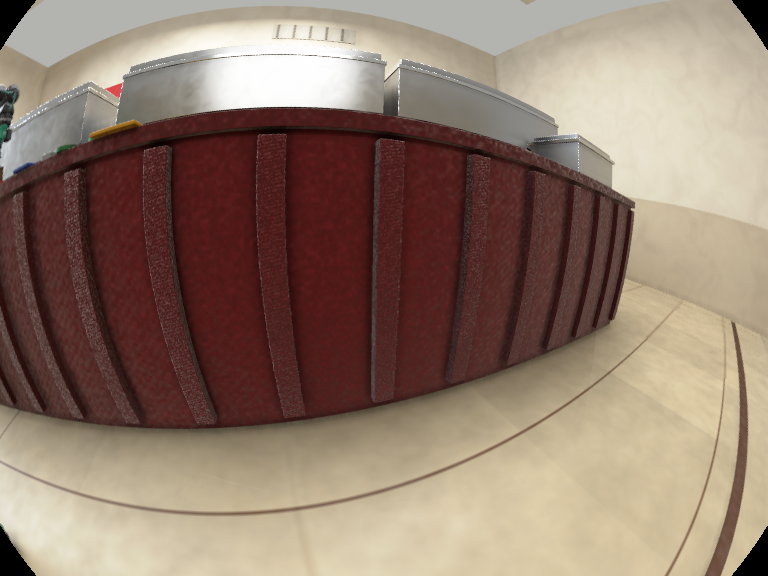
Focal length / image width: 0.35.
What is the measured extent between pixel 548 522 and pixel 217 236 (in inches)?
35.86

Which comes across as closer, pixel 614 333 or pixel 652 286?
pixel 614 333

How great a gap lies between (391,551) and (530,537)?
277 mm

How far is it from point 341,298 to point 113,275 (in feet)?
1.818

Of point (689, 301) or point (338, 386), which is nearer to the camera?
point (338, 386)

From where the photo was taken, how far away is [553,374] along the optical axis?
0.867 meters

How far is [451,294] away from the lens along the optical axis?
0.720 meters

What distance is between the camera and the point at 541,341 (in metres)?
0.971

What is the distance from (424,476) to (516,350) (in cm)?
55.1

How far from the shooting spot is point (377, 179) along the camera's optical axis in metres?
0.535

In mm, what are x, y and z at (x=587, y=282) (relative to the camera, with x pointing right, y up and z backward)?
(891, 24, -960)

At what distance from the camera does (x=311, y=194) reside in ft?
1.706

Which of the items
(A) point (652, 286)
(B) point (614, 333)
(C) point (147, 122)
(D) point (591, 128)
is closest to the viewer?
(C) point (147, 122)

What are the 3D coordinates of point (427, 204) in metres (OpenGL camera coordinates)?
(0.103, 0.198, -0.618)

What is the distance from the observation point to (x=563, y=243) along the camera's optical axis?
0.843 metres

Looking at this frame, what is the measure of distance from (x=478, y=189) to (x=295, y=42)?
4295 millimetres

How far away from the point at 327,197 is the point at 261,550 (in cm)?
72.1

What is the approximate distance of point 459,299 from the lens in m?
0.714

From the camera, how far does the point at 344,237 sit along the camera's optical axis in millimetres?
572

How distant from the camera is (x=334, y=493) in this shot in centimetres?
45.8

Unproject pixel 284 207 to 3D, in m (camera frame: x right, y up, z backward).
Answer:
(-0.189, 0.153, -0.477)

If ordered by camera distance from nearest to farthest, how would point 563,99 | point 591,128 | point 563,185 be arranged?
point 563,185
point 591,128
point 563,99

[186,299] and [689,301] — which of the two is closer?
[186,299]
